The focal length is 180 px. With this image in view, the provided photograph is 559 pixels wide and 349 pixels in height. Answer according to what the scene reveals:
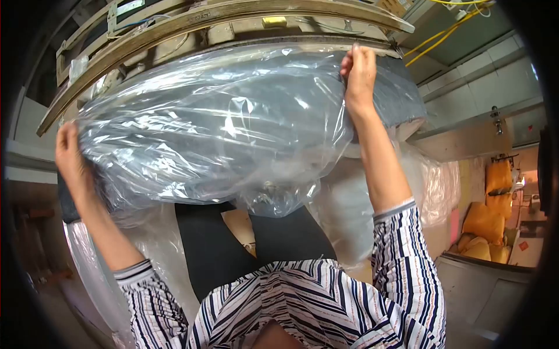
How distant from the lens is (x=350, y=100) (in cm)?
27.0

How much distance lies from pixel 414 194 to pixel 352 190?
39.7 centimetres

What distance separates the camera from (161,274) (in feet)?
1.94

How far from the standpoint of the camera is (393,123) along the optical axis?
1.125 feet

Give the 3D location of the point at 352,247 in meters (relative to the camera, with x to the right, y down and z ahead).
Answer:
(0.355, 0.371, 0.757)

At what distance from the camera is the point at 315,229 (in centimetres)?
46.8

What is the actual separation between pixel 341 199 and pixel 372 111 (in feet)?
2.17

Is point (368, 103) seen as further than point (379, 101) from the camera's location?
No

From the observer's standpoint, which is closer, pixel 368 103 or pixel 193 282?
pixel 368 103

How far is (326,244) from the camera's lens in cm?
47.0

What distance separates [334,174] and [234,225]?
602mm

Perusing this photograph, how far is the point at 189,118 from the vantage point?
257mm

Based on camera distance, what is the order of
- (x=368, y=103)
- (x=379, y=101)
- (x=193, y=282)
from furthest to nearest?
(x=193, y=282), (x=379, y=101), (x=368, y=103)

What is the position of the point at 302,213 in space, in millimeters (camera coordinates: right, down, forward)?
(63, 113, 465)

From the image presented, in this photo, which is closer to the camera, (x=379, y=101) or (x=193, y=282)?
(x=379, y=101)

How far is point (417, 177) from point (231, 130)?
1056 mm

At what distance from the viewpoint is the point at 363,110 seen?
0.26 metres

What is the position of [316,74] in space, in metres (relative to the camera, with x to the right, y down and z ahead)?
(0.075, -0.190, 0.313)

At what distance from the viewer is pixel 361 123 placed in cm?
27.6

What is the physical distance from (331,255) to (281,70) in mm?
487

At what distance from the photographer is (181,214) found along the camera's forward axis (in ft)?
1.42

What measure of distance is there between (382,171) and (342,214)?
2.039 ft

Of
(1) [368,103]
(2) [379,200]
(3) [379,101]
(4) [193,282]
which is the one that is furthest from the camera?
(4) [193,282]
